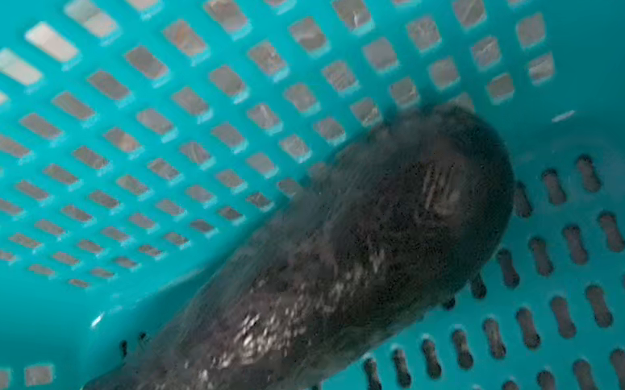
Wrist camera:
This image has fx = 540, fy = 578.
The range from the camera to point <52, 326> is 0.194 m.
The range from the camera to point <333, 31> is 0.115 m.
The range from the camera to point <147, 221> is 0.165 m.
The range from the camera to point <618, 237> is 0.132 m.
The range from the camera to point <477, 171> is 0.112 m.
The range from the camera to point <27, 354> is 0.189 m.
